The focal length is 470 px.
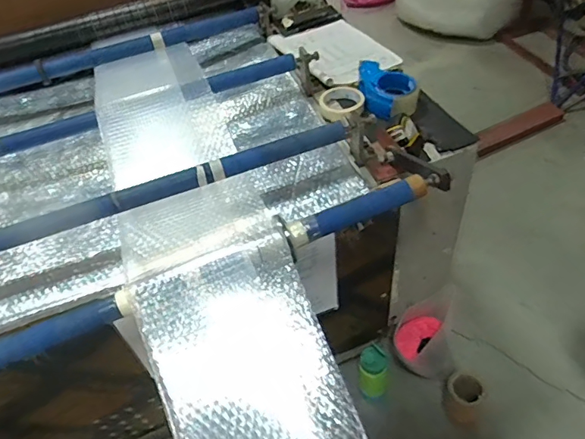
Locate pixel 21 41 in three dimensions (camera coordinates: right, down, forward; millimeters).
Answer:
(-682, -449, 1182)

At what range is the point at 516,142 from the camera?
6.777 feet

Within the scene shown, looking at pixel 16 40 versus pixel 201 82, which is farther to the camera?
pixel 16 40

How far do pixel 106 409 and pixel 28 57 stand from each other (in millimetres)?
893

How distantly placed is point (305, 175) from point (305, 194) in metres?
0.045

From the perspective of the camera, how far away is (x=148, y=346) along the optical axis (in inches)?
24.29

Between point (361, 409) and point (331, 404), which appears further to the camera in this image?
point (361, 409)

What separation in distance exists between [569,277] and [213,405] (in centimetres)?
139.7

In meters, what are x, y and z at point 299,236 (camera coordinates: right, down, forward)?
(0.010, 0.025, 0.675)

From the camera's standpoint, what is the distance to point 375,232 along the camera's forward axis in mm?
923

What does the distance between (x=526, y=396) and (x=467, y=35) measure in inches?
76.73

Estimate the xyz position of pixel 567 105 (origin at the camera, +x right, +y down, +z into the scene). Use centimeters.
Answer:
(127.9, -52.9, 218.0)

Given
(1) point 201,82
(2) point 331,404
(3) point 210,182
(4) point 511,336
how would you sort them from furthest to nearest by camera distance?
(4) point 511,336 → (1) point 201,82 → (3) point 210,182 → (2) point 331,404

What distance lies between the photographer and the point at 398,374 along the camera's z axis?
131.6 centimetres

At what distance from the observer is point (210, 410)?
0.590m

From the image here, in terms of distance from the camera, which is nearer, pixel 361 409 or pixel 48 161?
pixel 48 161

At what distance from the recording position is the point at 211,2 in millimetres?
1265

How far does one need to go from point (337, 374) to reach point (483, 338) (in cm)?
98.1

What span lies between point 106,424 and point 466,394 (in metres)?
0.880

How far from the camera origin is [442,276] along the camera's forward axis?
46.19 inches

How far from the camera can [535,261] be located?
5.201 feet

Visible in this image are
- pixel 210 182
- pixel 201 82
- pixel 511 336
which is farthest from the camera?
pixel 511 336

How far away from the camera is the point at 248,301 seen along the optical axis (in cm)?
64.0
